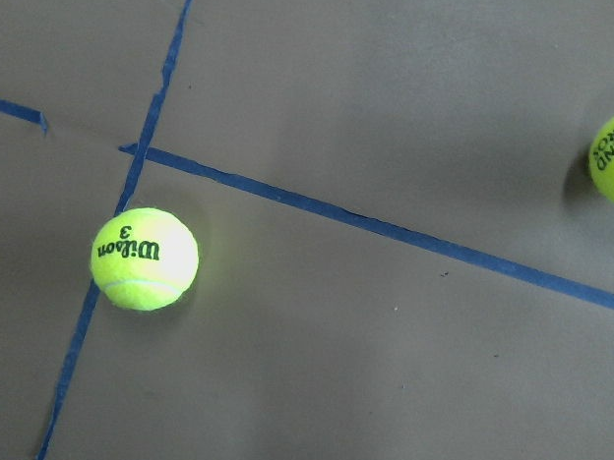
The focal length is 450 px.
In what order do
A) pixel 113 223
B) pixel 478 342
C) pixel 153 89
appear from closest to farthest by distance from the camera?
pixel 113 223 → pixel 478 342 → pixel 153 89

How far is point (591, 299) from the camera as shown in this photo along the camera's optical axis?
0.309 meters

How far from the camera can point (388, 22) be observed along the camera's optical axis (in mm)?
333

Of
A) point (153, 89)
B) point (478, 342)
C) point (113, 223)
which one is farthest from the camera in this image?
point (153, 89)

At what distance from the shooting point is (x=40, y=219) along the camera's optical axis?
360 millimetres

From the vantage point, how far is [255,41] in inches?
13.56

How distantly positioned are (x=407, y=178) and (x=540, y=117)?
101 millimetres

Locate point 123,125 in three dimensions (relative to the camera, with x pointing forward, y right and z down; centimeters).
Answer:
(35.5, -14.3, -8.2)

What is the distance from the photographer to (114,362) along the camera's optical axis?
347 millimetres

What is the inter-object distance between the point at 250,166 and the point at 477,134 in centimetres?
16.6

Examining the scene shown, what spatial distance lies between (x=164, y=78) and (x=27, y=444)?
304mm

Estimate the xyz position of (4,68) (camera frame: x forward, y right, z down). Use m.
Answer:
(0.369, -0.247, -0.132)

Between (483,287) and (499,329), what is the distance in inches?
1.21

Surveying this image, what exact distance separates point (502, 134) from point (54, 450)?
409 mm

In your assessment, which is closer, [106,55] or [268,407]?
[268,407]

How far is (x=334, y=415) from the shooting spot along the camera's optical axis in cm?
32.6

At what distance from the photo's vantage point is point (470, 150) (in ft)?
1.057

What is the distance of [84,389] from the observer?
349 mm

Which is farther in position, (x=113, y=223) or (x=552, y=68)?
(x=552, y=68)

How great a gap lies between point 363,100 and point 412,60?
0.045 meters

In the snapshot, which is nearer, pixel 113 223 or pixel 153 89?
pixel 113 223

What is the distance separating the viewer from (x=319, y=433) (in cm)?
32.7

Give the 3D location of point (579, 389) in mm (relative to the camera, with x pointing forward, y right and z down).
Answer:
(308, 185, 109)
